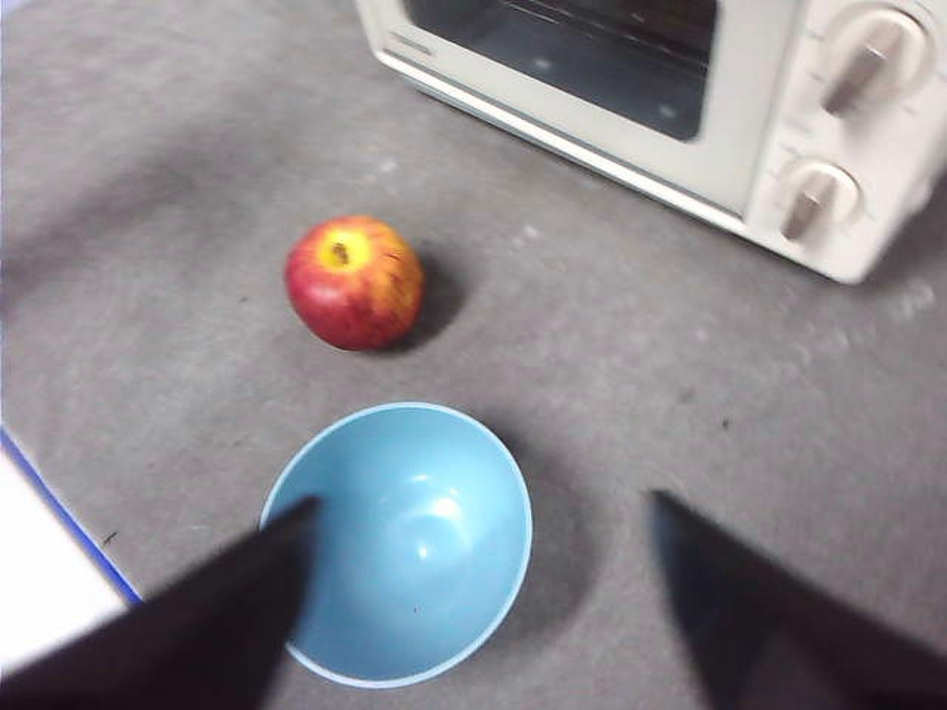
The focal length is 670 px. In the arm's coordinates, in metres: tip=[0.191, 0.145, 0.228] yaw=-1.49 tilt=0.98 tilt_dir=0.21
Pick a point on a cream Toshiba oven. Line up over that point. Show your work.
Cream Toshiba oven: at (696, 104)
Going straight down, the gripper lands at: (574, 682)
Error right in the picture ≈ 0.085 m
Error up in the picture ≈ 0.244 m
Picture right, in the arm's axes = (cos(yaw), sin(yaw)) = (cos(-1.49), sin(-1.49)) = (0.081, -0.997)
Picture up, in the arm's axes = (-sin(yaw), cos(yaw)) = (0.997, 0.081)
Move = error right * picture right + error up * picture up = 0.085 * (0.081, -0.997) + 0.244 * (0.997, 0.081) = (0.250, -0.065) m
New position = tip + move = (0.191, 0.145) + (0.250, -0.065) = (0.441, 0.080) m
Distance to move = sqrt(0.250^2 + (-0.065)^2) = 0.258 m
Lined up before the move (within 0.02 m)? 0.258 >= 0.02, so no
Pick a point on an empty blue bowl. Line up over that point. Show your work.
Empty blue bowl: at (401, 540)
Going straight down, the gripper lands at: (574, 682)
Error right in the picture ≈ -0.081 m
Error up in the picture ≈ 0.064 m
Picture right, in the arm's axes = (cos(yaw), sin(yaw)) = (cos(-1.49), sin(-1.49)) = (0.081, -0.997)
Picture up, in the arm's axes = (-sin(yaw), cos(yaw)) = (0.997, 0.081)
Move = error right * picture right + error up * picture up = -0.081 * (0.081, -0.997) + 0.064 * (0.997, 0.081) = (0.057, 0.086) m
New position = tip + move = (0.191, 0.145) + (0.057, 0.086) = (0.248, 0.231) m
Distance to move = sqrt(0.057^2 + 0.086^2) = 0.103 m
Lined up before the move (within 0.02 m)? 0.103 >= 0.02, so no
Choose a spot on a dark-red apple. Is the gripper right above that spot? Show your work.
Dark-red apple: at (352, 283)
Going straight down, the gripper lands at: (574, 682)
Error right in the picture ≈ -0.097 m
Error up in the picture ≈ 0.180 m
Picture right, in the arm's axes = (cos(yaw), sin(yaw)) = (cos(-1.49), sin(-1.49)) = (0.081, -0.997)
Picture up, in the arm's axes = (-sin(yaw), cos(yaw)) = (0.997, 0.081)
Move = error right * picture right + error up * picture up = -0.097 * (0.081, -0.997) + 0.180 * (0.997, 0.081) = (0.172, 0.111) m
New position = tip + move = (0.191, 0.145) + (0.172, 0.111) = (0.363, 0.256) m
Distance to move = sqrt(0.172^2 + 0.111^2) = 0.205 m
Lined up (within 0.02 m)? 0.205 >= 0.02, so no
